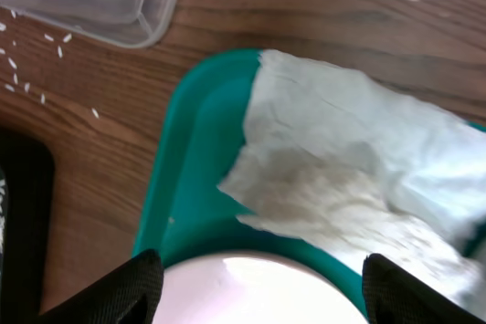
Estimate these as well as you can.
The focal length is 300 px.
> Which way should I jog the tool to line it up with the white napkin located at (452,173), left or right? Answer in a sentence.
To center on the white napkin located at (452,173), the arm must translate right.
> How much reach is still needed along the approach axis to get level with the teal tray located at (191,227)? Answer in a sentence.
Measured along the approach axis, the fingertips are short of the teal tray located at (191,227) by 9.5 centimetres.
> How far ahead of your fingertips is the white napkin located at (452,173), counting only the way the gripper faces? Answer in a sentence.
The white napkin located at (452,173) lies ahead of the gripper tips, along the gripper axis, by 7.7 centimetres.
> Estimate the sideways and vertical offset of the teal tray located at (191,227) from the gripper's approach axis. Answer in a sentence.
The alignment correction needed for the teal tray located at (191,227) in the gripper frame is 5.1 centimetres to the left and 6.2 centimetres down.
